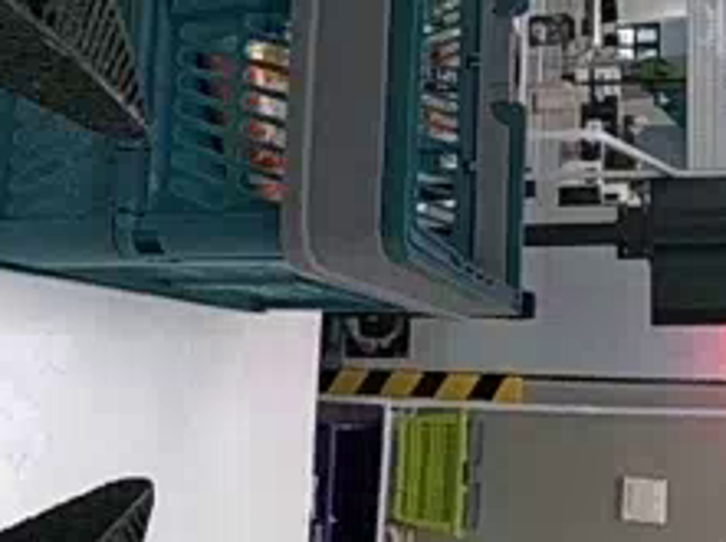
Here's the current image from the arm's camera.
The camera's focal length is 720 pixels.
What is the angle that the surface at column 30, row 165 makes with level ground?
about 90 degrees
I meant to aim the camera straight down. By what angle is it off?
about 67 degrees
